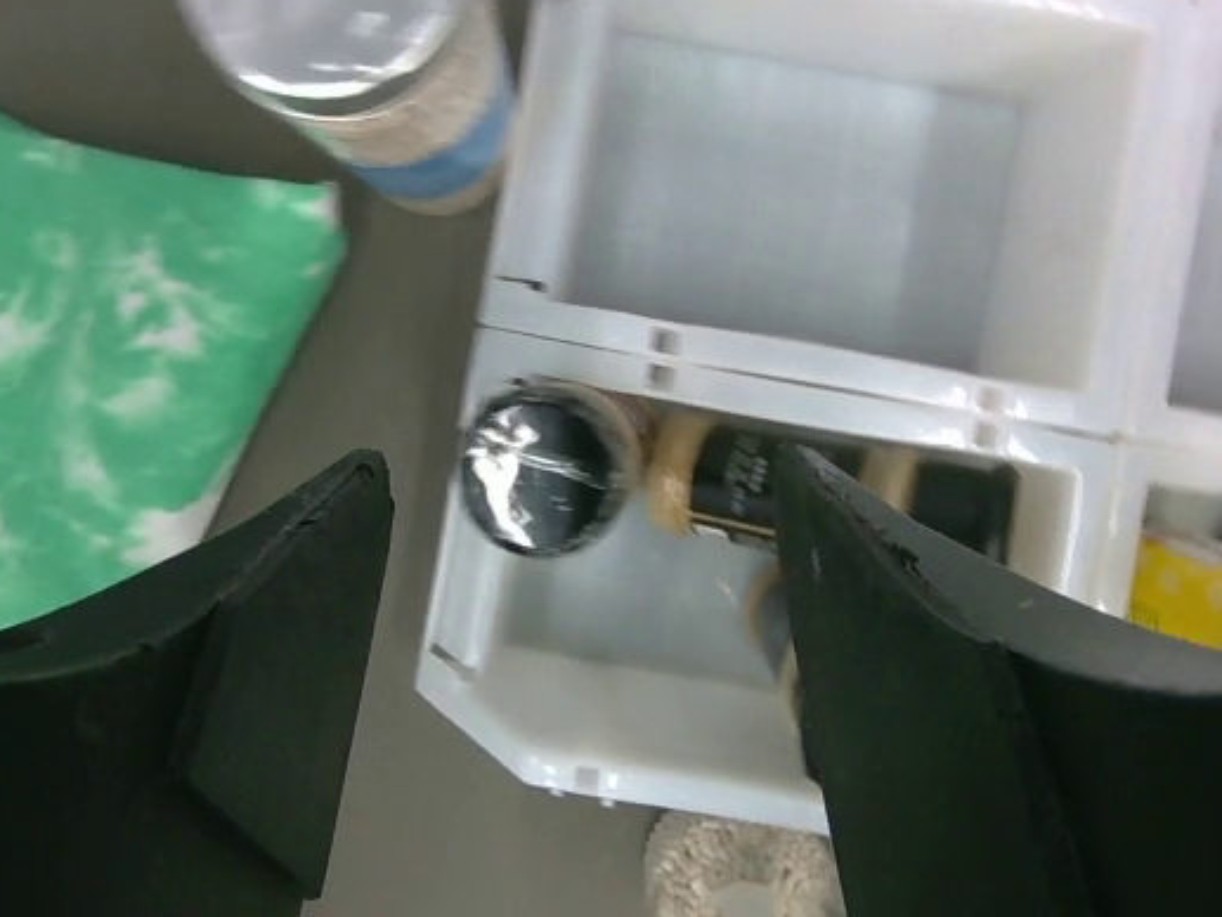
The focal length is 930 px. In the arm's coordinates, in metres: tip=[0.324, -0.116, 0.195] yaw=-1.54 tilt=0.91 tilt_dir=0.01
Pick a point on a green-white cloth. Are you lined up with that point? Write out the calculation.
Green-white cloth: pixel (17, 374)
Where the gripper would land, going straight down: (572, 446)
Offset right in the image ≈ -0.182 m
Offset up in the image ≈ 0.019 m
Image right, in the arm's axes = (cos(yaw), sin(yaw)) = (cos(-1.54), sin(-1.54)) = (0.031, -1.000)
Image up, in the arm's axes = (-sin(yaw), cos(yaw)) = (1.000, 0.031)
Move = offset right × image right + offset up × image up = -0.182 × (0.031, -1.000) + 0.019 × (1.000, 0.031) = (0.013, 0.183) m
New position = tip + move = (0.324, -0.116) + (0.013, 0.183) = (0.337, 0.067) m
Length of the move = √(0.013² + 0.183²) = 0.183 m
Lined up (within 0.02 m)? 0.183 ≥ 0.02, so no
